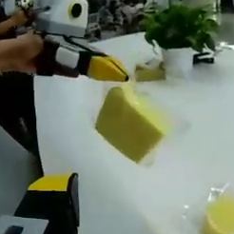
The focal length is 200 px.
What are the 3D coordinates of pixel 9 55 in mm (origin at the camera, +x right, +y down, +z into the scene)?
(-182, -88, 284)

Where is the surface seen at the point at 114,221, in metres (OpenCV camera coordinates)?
(-0.015, 0.197, 0.347)

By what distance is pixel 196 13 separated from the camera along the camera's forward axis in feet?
2.293

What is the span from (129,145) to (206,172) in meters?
0.232

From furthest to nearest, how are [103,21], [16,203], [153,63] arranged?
[103,21], [153,63], [16,203]

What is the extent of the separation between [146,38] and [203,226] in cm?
83.9

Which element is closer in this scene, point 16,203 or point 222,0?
point 16,203

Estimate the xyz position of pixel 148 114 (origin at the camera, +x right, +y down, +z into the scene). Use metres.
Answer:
(0.038, -0.003, 0.239)

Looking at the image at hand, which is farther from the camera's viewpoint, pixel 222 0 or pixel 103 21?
pixel 103 21

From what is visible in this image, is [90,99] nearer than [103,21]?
Yes

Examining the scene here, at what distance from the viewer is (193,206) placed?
333 millimetres

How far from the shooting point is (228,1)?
4.065 meters

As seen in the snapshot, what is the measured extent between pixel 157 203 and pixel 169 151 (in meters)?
0.152

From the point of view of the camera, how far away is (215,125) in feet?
1.690

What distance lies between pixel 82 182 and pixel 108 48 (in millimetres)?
1317

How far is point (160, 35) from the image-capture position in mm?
788

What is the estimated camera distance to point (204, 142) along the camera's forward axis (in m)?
0.472

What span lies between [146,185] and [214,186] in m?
0.138

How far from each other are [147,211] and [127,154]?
0.160 m

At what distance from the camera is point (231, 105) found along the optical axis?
58.1 cm

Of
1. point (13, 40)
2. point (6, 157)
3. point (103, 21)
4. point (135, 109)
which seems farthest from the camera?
point (103, 21)

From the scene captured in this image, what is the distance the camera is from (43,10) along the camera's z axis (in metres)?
0.264

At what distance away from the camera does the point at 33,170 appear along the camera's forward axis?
20.30 inches
